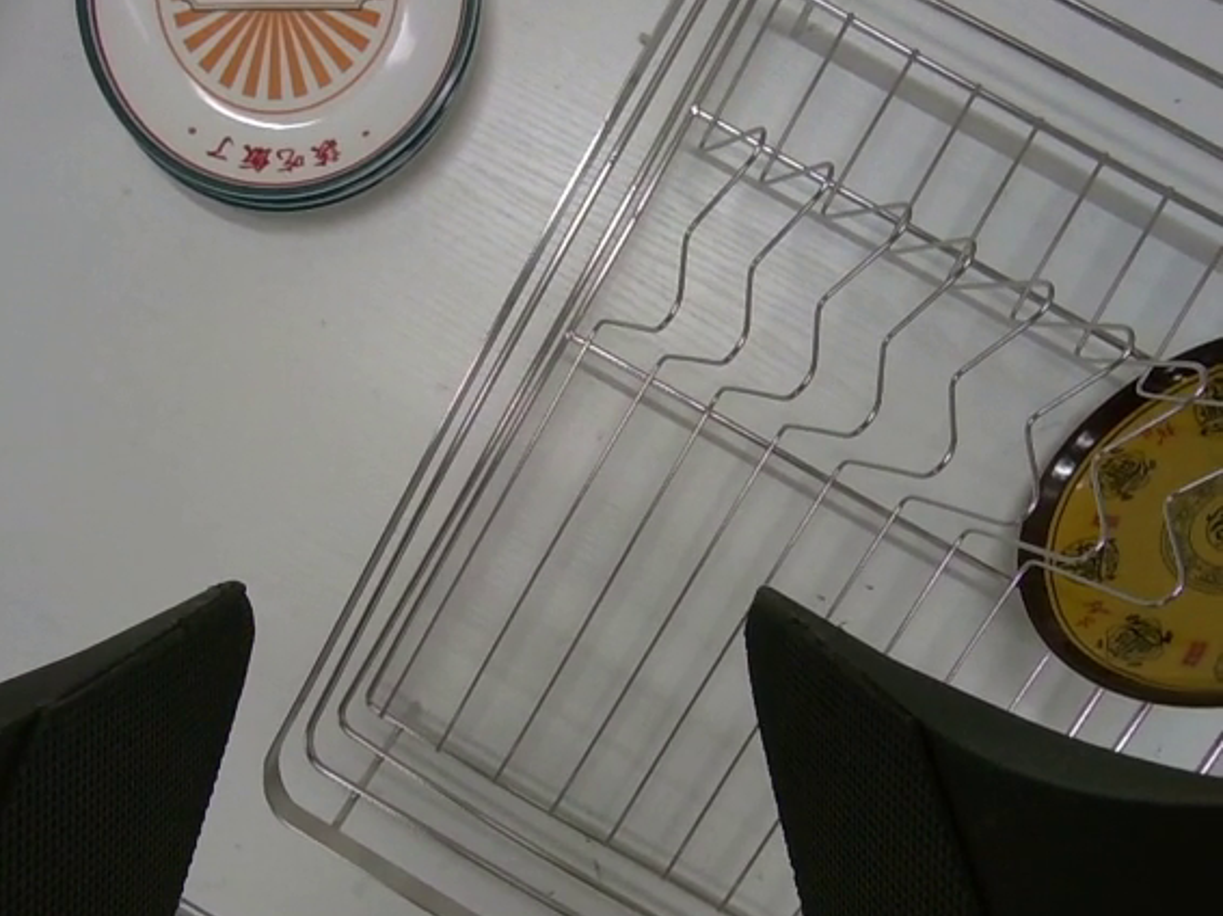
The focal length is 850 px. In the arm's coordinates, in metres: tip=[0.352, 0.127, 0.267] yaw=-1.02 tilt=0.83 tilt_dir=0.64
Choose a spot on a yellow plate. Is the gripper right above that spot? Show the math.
Yellow plate: pixel (1148, 649)
Going straight down, the gripper lands at: (570, 514)
Gap right in the image ≈ 0.218 m
Gap up in the image ≈ -0.042 m
Image right, in the arm's axes = (cos(yaw), sin(yaw)) = (cos(-1.02), sin(-1.02)) = (0.523, -0.852)
Image up, in the arm's axes = (-sin(yaw), cos(yaw)) = (0.852, 0.523)
Move = gap right × image right + gap up × image up = 0.218 × (0.523, -0.852) + (-0.042) × (0.852, 0.523) = (0.078, -0.208) m
New position = tip + move = (0.352, 0.127) + (0.078, -0.208) = (0.430, -0.081) m
Distance to move = √(0.078² + (-0.208)²) = 0.222 m
Lined up (within 0.02 m)? 0.222 ≥ 0.02, so no
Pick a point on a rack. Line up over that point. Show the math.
Rack: pixel (837, 281)
Going straight down, the gripper lands at: (570, 514)
Gap right in the image ≈ 0.120 m
Gap up in the image ≈ 0.107 m
Image right, in the arm's axes = (cos(yaw), sin(yaw)) = (cos(-1.02), sin(-1.02)) = (0.523, -0.852)
Image up, in the arm's axes = (-sin(yaw), cos(yaw)) = (0.852, 0.523)
Move = gap right × image right + gap up × image up = 0.120 × (0.523, -0.852) + 0.107 × (0.852, 0.523) = (0.154, -0.046) m
New position = tip + move = (0.352, 0.127) + (0.154, -0.046) = (0.506, 0.081) m
Distance to move = √(0.154² + (-0.046)²) = 0.161 m
Lined up to begin with (within 0.02 m)? 0.161 ≥ 0.02, so no
